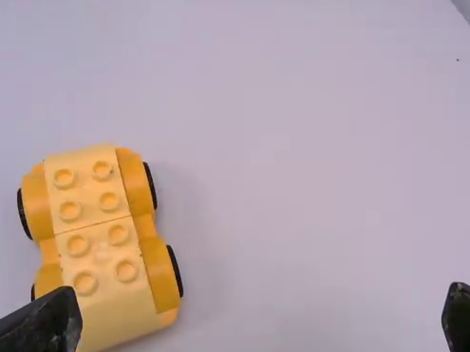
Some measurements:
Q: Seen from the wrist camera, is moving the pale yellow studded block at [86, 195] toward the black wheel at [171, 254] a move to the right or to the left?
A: right
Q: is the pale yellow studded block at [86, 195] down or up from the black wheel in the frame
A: up
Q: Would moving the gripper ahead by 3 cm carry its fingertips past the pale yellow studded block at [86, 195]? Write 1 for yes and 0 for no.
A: 0
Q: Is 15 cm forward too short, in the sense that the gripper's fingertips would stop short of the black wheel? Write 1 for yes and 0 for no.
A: 0
